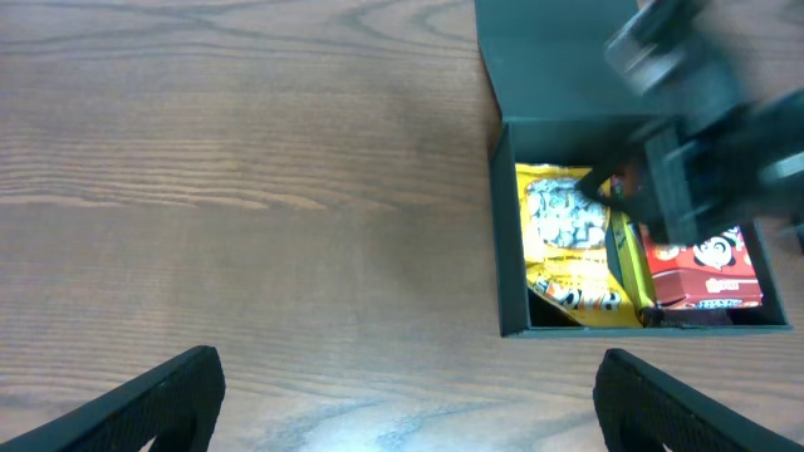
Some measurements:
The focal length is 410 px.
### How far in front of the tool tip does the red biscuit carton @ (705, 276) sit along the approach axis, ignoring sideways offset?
19.0 centimeters

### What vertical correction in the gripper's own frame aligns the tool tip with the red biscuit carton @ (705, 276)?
9.8 centimeters down

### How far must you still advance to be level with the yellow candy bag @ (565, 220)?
27.0 centimeters

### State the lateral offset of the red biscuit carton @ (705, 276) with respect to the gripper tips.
22.9 centimeters right

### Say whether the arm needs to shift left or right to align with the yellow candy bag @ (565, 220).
right

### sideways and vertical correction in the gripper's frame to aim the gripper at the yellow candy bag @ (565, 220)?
14.8 centimeters right and 8.8 centimeters down

